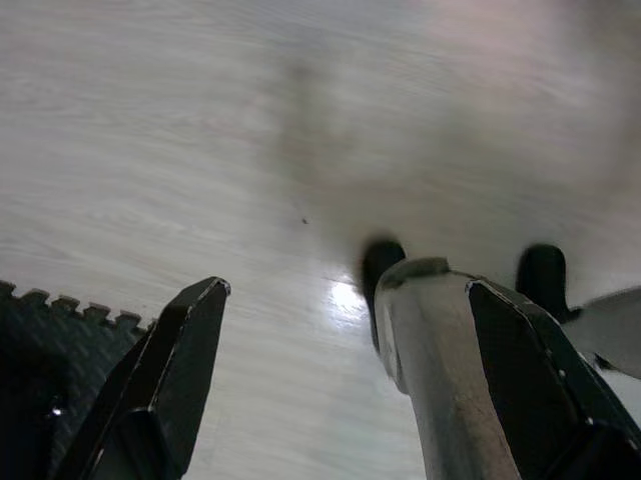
The actual distance between the surface at (488, 349) and the surface at (122, 378) is close to 0.082 m.
The range from the camera to the surface at (426, 118) is 0.576 m.
Behind the surface at (600, 398), at a greater camera distance, sits the surface at (24, 301), by 0.622 m.
Out of the surface at (488, 349) and the surface at (122, 378), closest to the camera is the surface at (122, 378).
As far as I can tell, the surface at (383, 74) is 0.576 m from the camera.
Seen from the camera, the surface at (135, 386) lies at a depth of 0.069 m.
